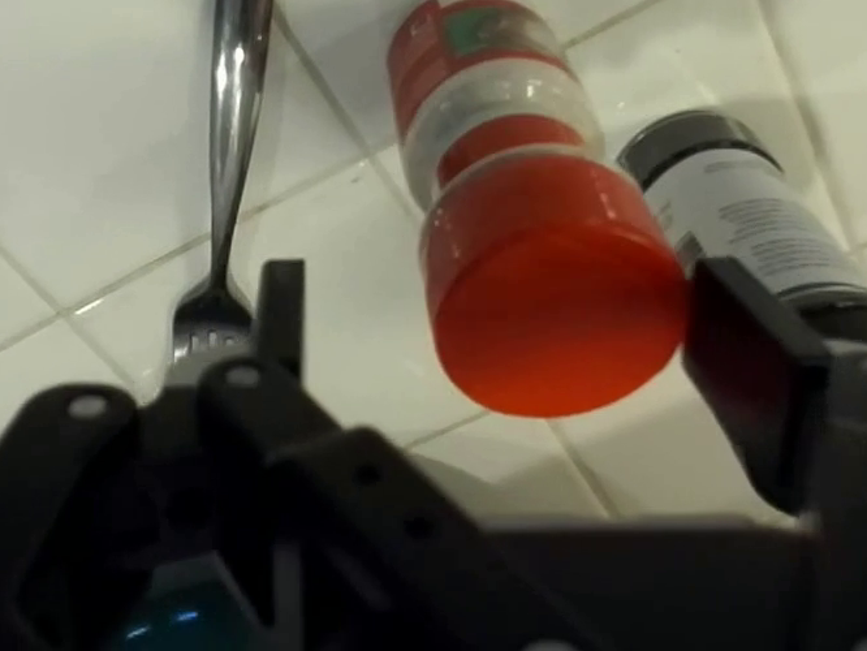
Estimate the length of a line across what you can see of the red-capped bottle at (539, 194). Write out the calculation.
Real size ≈ 3.6 cm
Opposite edges: (424, 214), (631, 179)
Size in the image = √((631 - 424)² + (214 - 179)²) = 210 px
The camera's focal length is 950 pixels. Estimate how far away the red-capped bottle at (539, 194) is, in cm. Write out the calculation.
Distance = focal length × real size / size in the image = 950 × 3.6 / 210 = 16.3 cm
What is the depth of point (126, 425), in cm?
11.0
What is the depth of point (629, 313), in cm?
15.5
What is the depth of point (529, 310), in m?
0.15
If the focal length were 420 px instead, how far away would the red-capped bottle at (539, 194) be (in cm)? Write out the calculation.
Distance = focal length × real size / size in the image = 420 × 3.6 / 210 = 7.2 cm
